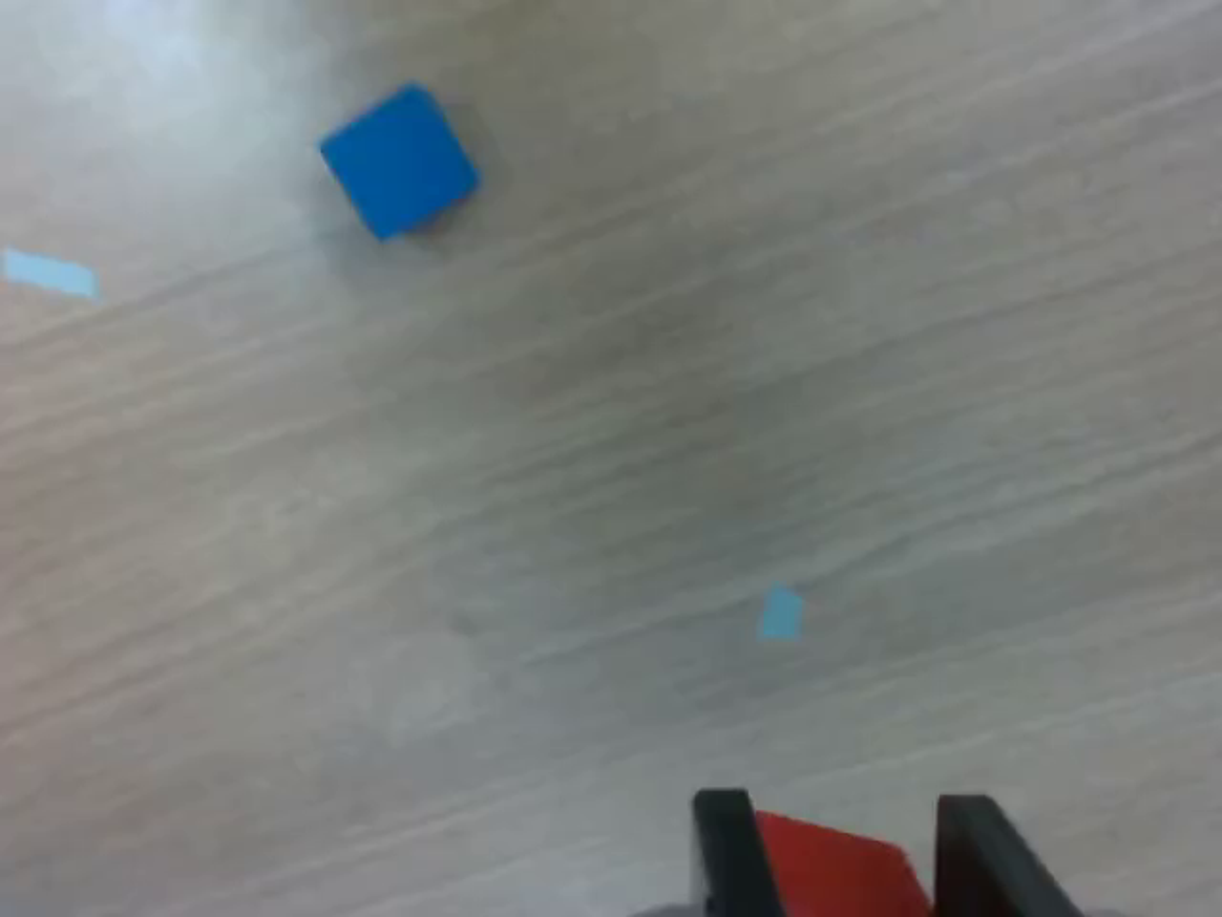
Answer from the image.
Jaw opening for the blue cube? Roughly is fine.
Answer: About 3 cm.
Looking at this photo, what's the depth of the blue cube? Roughly is fine.
Answer: About 26 cm from the camera.
